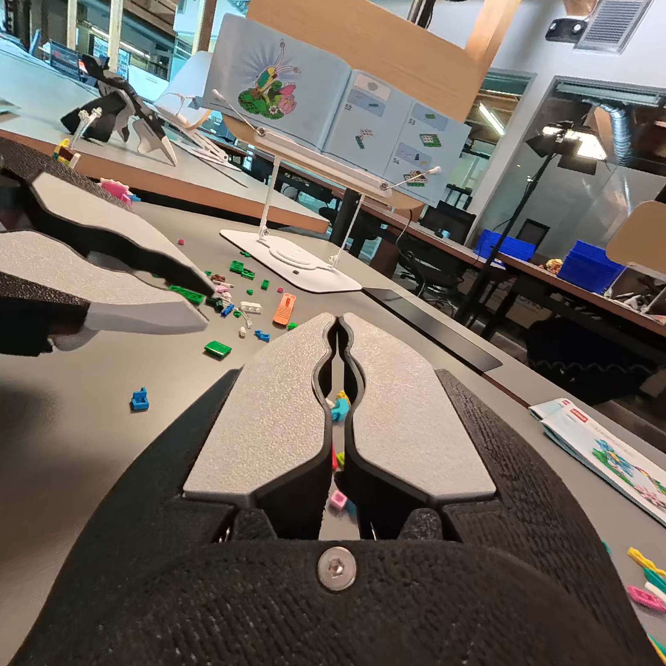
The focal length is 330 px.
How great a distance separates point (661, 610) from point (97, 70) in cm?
90.9

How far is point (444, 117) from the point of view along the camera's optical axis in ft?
1.63

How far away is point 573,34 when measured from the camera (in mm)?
3017

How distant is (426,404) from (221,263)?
0.42m

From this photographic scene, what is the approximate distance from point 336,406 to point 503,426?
0.19 metres

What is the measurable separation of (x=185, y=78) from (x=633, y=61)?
3819 mm

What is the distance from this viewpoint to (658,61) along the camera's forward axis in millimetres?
2714

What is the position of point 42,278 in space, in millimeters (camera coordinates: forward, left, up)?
(133, 113, 21)

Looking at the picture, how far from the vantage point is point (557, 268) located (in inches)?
73.56

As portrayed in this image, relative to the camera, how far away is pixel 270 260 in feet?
1.74

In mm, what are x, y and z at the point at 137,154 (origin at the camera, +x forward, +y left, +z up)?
(633, 360, 329)

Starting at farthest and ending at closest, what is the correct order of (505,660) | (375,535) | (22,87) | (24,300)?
(22,87) → (375,535) → (24,300) → (505,660)

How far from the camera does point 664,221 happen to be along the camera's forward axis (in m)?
1.18

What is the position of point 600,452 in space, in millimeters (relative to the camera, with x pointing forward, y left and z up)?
(361, -297, -133)

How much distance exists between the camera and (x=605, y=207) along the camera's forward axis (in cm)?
306.1

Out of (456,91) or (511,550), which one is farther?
(456,91)

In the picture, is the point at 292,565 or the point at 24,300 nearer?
the point at 292,565

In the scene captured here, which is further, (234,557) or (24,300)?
(24,300)

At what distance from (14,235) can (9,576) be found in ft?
0.41

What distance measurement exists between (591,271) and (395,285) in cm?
126.4

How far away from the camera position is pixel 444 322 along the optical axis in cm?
61.5

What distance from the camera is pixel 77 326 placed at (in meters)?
0.15

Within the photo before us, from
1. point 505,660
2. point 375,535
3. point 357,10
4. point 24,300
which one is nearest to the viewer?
point 505,660
